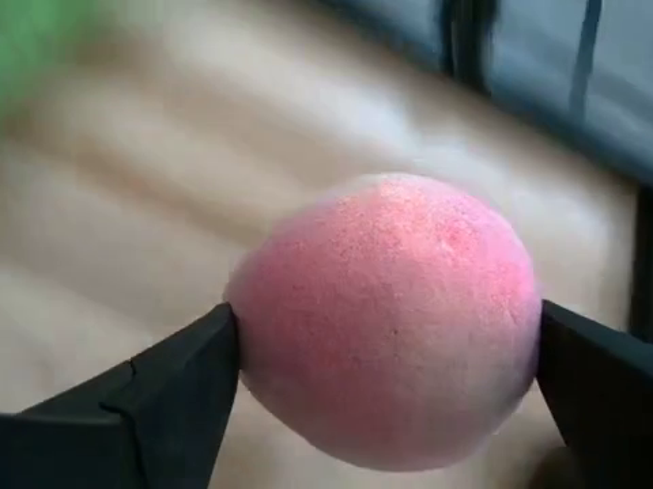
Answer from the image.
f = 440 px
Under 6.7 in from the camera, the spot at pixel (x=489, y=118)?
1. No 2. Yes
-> 1
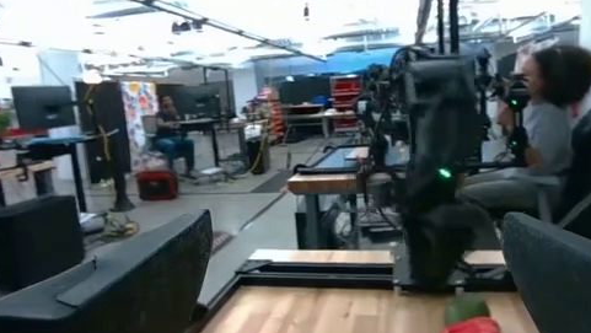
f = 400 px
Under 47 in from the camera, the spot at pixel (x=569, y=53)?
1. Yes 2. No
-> 2
